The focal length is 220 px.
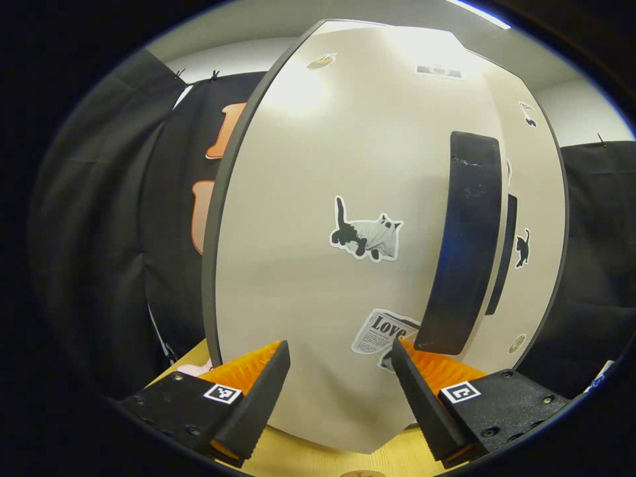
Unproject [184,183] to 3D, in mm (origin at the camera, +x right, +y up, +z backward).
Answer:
(-555, 254, -720)

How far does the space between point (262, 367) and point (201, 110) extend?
1.134 m

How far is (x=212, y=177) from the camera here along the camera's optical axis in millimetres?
713

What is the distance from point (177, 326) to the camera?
0.722 m

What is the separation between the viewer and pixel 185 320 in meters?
0.753

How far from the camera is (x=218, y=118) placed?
2.341ft

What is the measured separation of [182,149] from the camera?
713 mm

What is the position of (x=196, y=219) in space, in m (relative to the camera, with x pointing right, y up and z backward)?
(-0.473, 0.083, -0.722)

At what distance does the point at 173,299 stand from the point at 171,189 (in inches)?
20.60

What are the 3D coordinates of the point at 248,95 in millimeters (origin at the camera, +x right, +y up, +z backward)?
(-342, 736, -719)

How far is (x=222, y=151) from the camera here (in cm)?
70.8

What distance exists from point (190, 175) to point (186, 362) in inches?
30.55

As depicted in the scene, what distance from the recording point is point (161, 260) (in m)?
0.702

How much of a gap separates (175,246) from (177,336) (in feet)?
1.533

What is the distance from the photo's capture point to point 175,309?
72.9 centimetres

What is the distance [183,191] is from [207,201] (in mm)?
148

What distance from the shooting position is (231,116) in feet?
2.331
